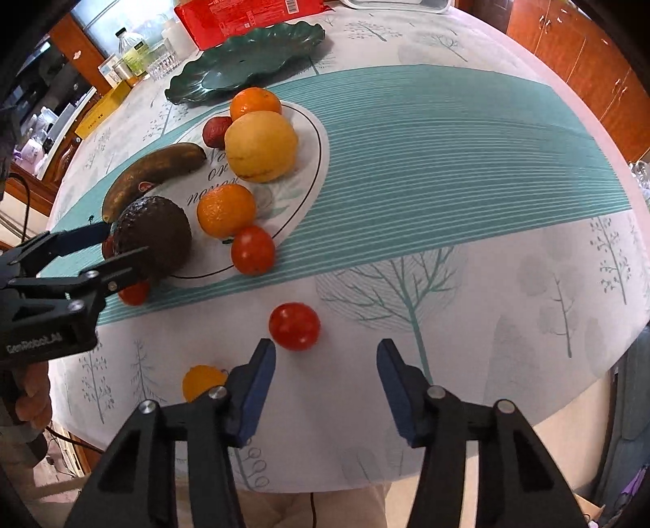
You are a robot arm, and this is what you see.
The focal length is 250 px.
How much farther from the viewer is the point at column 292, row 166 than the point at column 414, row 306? 37 millimeters.
